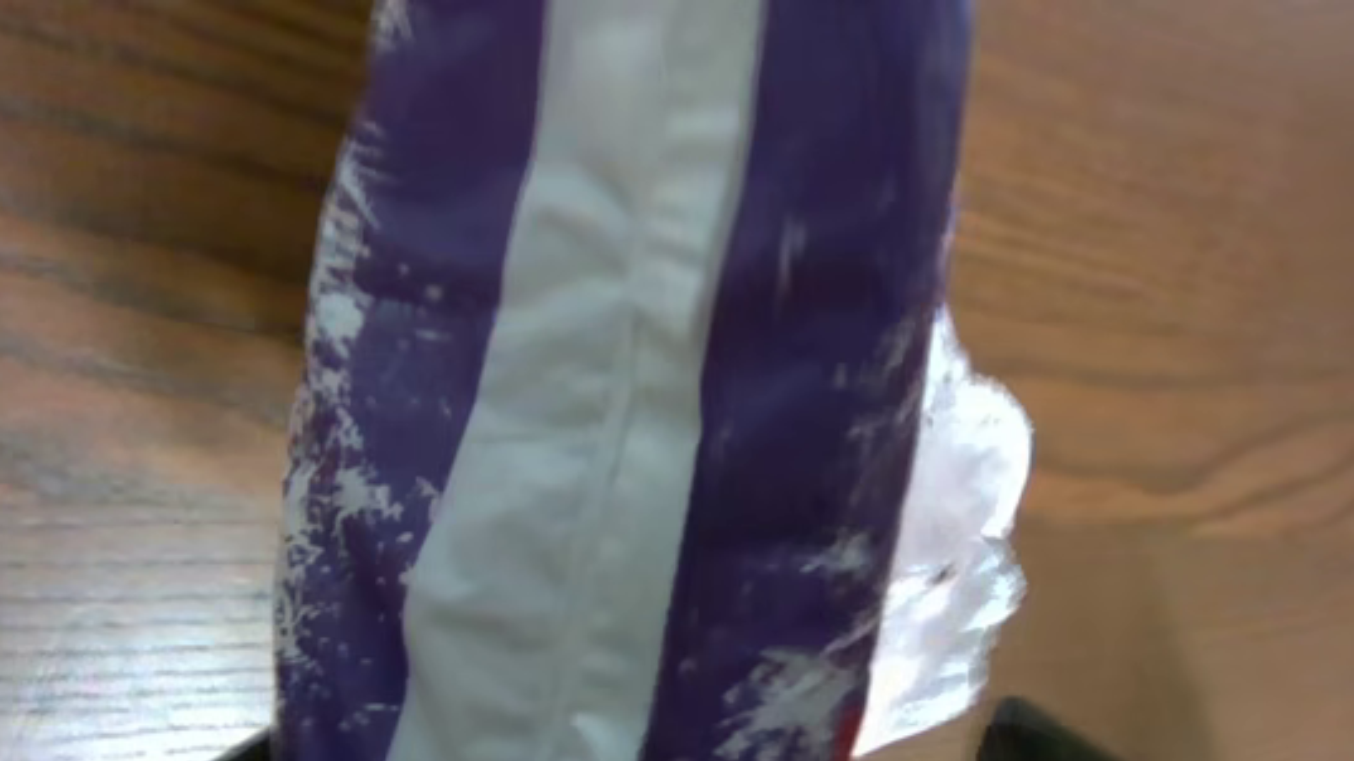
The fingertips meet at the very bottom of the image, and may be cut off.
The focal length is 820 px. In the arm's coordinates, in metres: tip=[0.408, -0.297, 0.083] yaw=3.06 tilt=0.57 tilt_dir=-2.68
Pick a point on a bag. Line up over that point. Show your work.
Bag: pixel (636, 429)
Going straight down, the gripper lands at: (457, 551)
Offset right in the image ≈ -0.012 m, ignoring height (the point only appears right of the landing spot because of the viewpoint)
Offset up in the image ≈ 0.040 m
Image right, in the arm's axes = (cos(yaw), sin(yaw)) = (cos(3.06), sin(3.06)) = (-0.997, 0.082)
Image up, in the arm's axes = (-sin(yaw), cos(yaw)) = (-0.082, -0.997)
Move = offset right × image right + offset up × image up = -0.012 × (-0.997, 0.082) + 0.040 × (-0.082, -0.997) = (0.009, -0.041) m
Target = tip + move = (0.408, -0.297) + (0.009, -0.041) = (0.417, -0.338) m
Length of the move = √(0.009² + (-0.041)²) = 0.042 m
Lined up already (within 0.02 m)? 0.042 ≥ 0.02, so no
